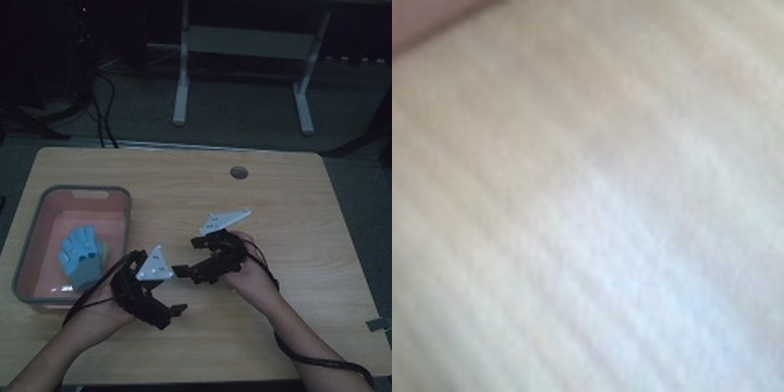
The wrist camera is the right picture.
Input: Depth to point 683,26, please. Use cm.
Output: It's roughly 24.6 centimeters from the lens.
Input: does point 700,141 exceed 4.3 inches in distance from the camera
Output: Yes.
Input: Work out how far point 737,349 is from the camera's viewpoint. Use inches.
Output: Maybe 7.6 inches.
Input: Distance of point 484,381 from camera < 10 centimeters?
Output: No.
